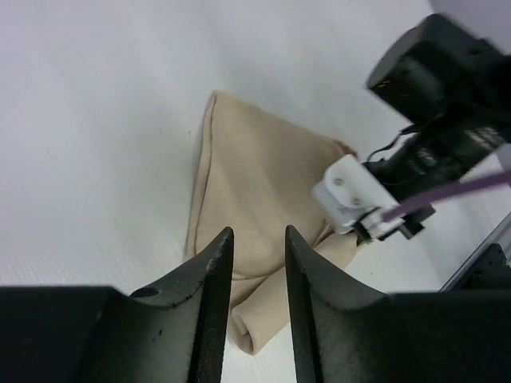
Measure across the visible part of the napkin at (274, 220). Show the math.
Real span ~ 25.7 cm
Edge pixels: (255, 353), (289, 122)
Apparent span = sqrt((289 - 255)**2 + (353 - 122)**2) = 233 px
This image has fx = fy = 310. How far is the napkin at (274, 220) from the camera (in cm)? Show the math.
Depth = focal length * real span / apparent span = 310 * 25.7 / 233 = 34.2 cm
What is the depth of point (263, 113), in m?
0.367
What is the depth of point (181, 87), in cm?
32.6
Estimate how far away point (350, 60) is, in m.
0.452
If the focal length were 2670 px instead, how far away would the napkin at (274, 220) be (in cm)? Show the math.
Depth = focal length * real span / apparent span = 2670 * 25.7 / 233 = 294.5 cm
